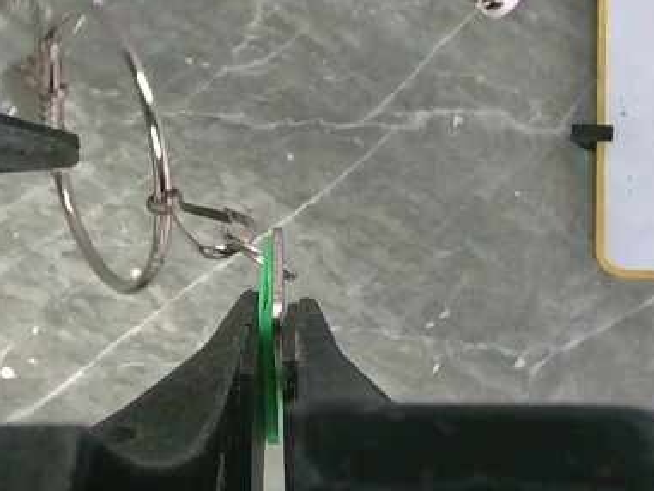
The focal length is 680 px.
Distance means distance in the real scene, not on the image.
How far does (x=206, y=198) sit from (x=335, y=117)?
111mm

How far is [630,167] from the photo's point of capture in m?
0.54

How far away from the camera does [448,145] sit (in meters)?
0.52

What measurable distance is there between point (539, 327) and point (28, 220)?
38.4cm

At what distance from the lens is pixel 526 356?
0.54 metres

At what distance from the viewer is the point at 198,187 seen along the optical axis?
44.3 centimetres

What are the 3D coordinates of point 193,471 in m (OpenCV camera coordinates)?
(-0.009, 0.015, 0.045)

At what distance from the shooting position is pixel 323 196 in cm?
47.6

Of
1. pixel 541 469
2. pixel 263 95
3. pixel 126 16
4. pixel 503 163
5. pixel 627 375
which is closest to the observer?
pixel 541 469

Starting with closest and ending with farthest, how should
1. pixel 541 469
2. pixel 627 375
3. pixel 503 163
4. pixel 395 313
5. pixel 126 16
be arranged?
pixel 541 469
pixel 126 16
pixel 395 313
pixel 503 163
pixel 627 375

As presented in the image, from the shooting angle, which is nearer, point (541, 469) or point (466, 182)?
point (541, 469)

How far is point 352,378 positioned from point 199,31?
0.40m

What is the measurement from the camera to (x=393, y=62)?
0.50 metres

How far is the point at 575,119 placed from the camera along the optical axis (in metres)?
0.56

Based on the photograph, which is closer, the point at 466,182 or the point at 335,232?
the point at 335,232

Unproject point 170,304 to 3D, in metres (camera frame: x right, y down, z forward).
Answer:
(-0.100, 0.038, 0.433)

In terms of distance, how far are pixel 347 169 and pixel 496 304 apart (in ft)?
0.52

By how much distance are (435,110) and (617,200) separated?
0.16 meters

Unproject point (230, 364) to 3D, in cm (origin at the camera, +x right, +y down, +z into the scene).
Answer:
(-1.4, 1.8, 10.1)

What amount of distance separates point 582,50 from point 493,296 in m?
0.23

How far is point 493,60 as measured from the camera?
53.7 centimetres

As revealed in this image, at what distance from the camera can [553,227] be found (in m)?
0.55

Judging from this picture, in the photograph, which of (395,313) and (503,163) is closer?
(395,313)
